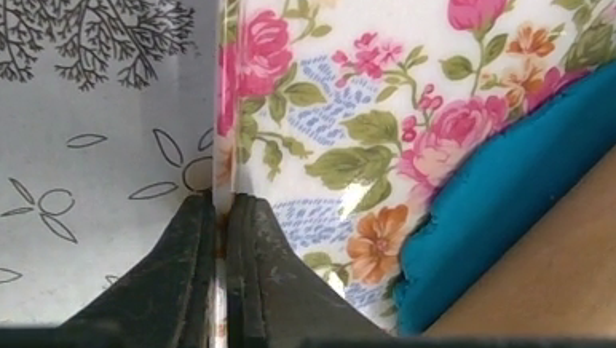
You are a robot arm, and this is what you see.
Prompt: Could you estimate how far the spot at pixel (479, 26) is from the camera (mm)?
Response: Approx. 158 millimeters.

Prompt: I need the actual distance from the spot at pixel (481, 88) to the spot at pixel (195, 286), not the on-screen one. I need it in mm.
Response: Approx. 101 millimeters.

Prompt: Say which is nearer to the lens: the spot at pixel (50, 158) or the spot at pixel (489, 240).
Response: The spot at pixel (50, 158).

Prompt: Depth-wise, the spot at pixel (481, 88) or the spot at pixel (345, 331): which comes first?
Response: The spot at pixel (345, 331).

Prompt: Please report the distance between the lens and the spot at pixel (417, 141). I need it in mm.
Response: Approx. 168 millimeters.

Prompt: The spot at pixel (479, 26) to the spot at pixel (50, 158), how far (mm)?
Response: Approx. 98 millimeters.

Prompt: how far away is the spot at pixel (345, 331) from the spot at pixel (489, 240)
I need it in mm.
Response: Approx. 128 millimeters.

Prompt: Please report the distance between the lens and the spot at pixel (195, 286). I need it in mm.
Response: Approx. 93 millimeters.

